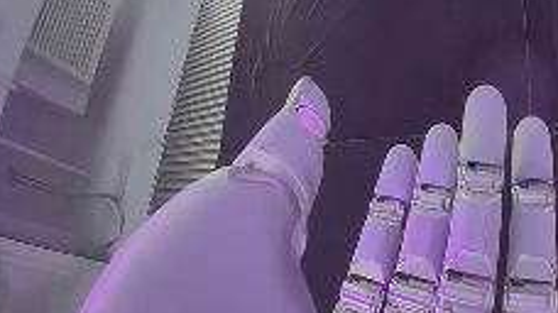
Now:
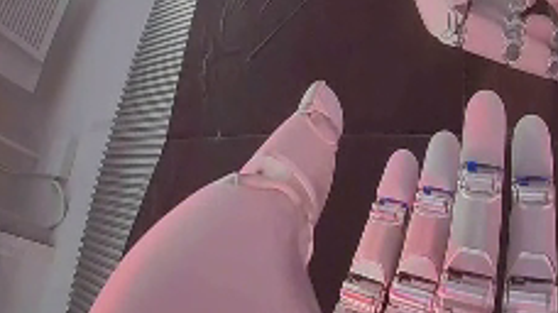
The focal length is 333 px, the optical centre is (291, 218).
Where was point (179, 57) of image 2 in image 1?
[228, 70]
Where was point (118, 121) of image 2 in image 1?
[169, 137]
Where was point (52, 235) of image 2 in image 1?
[109, 252]
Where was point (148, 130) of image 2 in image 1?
[200, 145]
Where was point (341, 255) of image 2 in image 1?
hidden
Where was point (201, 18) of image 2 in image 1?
[248, 28]
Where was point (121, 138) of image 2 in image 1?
[173, 154]
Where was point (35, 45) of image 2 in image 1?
[82, 69]
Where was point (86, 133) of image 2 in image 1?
[138, 151]
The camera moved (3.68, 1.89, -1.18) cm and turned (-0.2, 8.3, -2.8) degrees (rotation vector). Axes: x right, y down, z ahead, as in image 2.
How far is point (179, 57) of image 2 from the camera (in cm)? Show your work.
In image 1: (228, 70)
Lens distortion: too large to triangulate
Depth ≈ 122.6 cm
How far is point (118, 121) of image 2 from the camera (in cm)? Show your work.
In image 1: (169, 137)
Lens distortion: too large to triangulate
Depth ≈ 137.5 cm
